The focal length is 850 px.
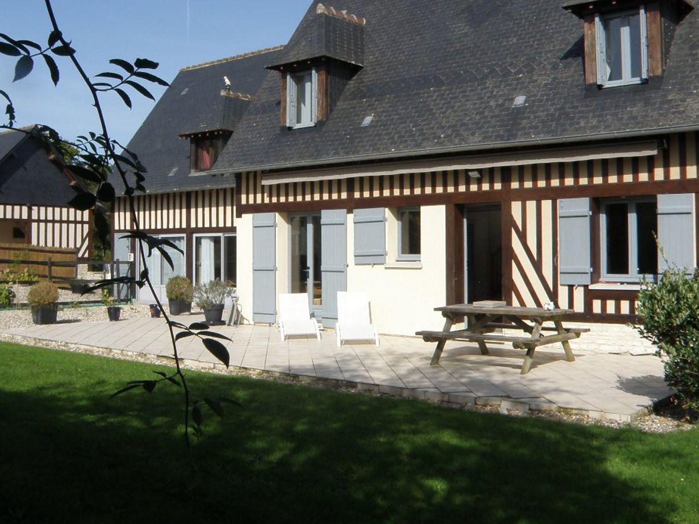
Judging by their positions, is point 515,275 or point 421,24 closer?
point 515,275

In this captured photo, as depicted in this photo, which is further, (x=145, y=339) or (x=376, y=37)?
(x=376, y=37)

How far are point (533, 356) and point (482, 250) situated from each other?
243 inches

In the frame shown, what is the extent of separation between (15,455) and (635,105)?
28.8ft

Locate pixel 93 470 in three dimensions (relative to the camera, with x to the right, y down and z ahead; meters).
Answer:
(-1.46, 1.18, 4.94)

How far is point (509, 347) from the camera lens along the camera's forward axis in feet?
37.2

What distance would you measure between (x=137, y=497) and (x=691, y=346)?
4333 millimetres

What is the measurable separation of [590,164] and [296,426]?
6.68m

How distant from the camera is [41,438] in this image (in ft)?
18.4

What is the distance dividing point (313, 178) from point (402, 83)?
2.20 m

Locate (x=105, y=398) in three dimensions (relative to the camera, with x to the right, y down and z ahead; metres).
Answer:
(-2.02, 1.13, 7.15)

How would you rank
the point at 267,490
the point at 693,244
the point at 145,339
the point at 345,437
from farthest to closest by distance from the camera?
the point at 145,339, the point at 693,244, the point at 345,437, the point at 267,490

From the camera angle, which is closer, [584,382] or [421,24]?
[584,382]

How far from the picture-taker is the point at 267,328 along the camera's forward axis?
14.5 metres

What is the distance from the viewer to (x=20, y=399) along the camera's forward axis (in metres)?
6.98

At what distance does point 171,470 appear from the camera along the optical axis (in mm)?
4970

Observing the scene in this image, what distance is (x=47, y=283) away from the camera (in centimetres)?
1539

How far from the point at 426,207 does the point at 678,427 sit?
264 inches

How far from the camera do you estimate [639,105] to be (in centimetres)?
1095

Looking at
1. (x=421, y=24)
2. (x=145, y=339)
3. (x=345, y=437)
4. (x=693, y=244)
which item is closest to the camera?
(x=345, y=437)

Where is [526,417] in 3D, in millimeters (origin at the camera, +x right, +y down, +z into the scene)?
(1462, 1285, 7130)

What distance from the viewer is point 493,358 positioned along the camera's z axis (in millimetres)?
10530

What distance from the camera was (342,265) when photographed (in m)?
14.0
